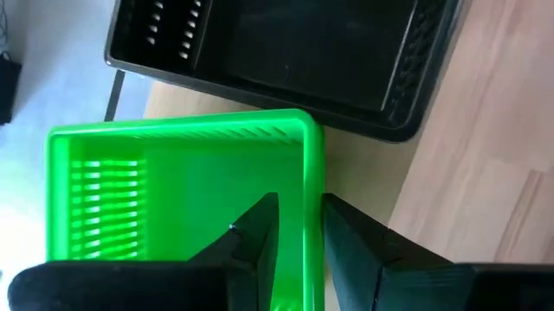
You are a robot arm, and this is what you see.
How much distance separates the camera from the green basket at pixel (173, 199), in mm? 205mm
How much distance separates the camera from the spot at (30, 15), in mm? 2008mm
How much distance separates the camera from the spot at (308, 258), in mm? 104mm
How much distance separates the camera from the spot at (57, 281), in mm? 34mm
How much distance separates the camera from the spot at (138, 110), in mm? 1592mm
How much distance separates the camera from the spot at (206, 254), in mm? 61mm
